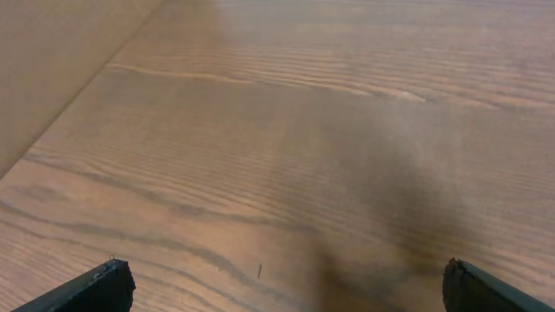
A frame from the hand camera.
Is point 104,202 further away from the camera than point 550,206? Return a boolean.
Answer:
True
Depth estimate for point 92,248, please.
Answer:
35.6 centimetres, roughly.
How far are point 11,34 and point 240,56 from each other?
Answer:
I'd say 30.5 centimetres.
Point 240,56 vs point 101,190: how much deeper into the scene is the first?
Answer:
9.8 centimetres farther.
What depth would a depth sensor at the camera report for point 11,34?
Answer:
Around 44.9 centimetres.
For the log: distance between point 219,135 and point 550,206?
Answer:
~34.1 centimetres
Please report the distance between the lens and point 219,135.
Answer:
41.2 centimetres from the camera.
